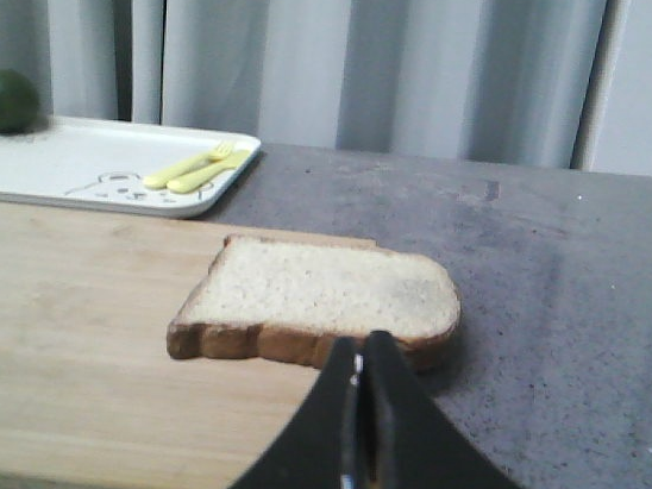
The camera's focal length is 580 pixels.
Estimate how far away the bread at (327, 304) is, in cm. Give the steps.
Actual span ≈ 13.7 cm
Endpoints: (189, 296), (459, 312)
Span in the image = √((459 − 189)² + (312 − 296)²) = 270 px
Distance = focal length × actual span ÷ span in the image = 580 × 13.7 ÷ 270 = 29.4 cm
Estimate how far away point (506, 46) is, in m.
0.737
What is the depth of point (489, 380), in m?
0.304
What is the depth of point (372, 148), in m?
0.778
